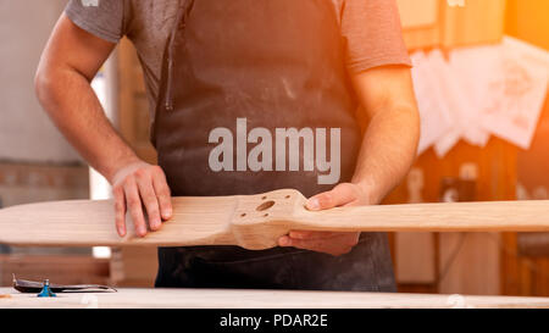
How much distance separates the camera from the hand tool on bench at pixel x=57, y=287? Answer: 249.8 centimeters
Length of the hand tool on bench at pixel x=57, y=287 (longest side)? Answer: 22.0 centimeters
